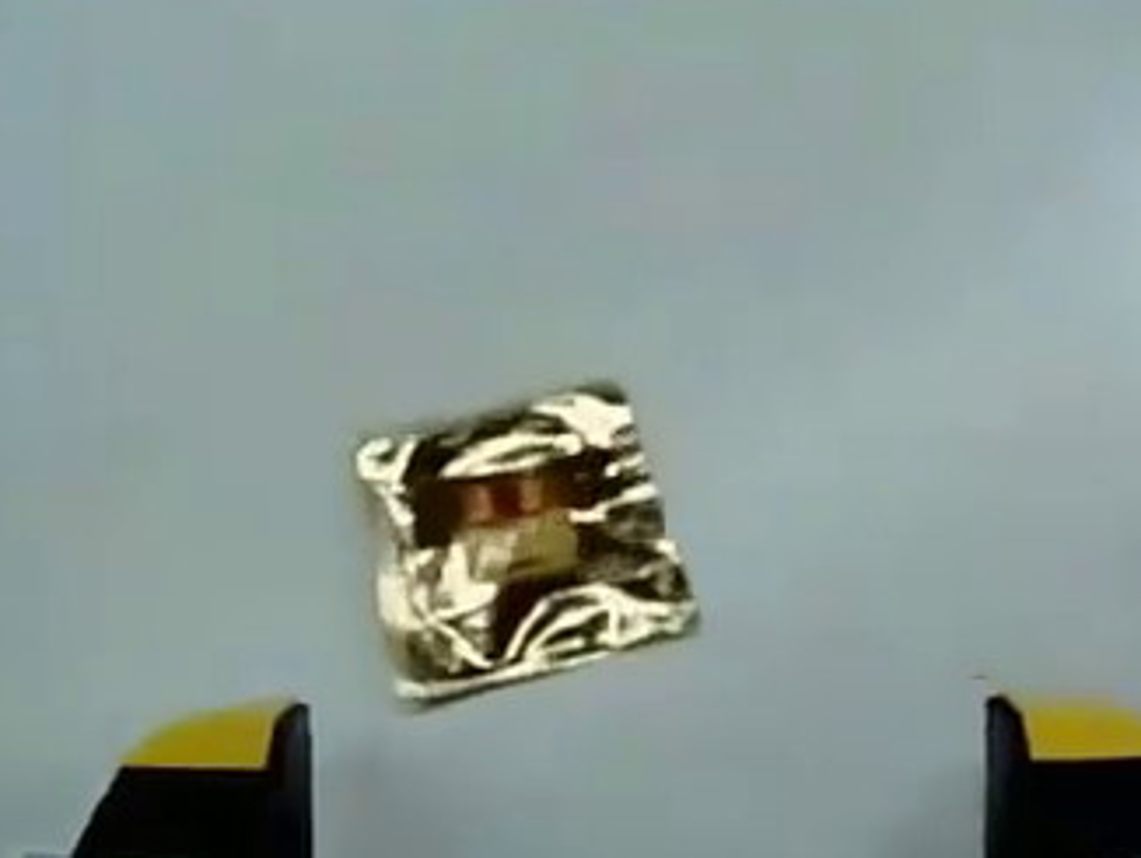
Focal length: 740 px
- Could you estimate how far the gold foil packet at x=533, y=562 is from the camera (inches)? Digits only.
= 6.1
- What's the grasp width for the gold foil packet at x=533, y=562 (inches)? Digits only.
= 2.5
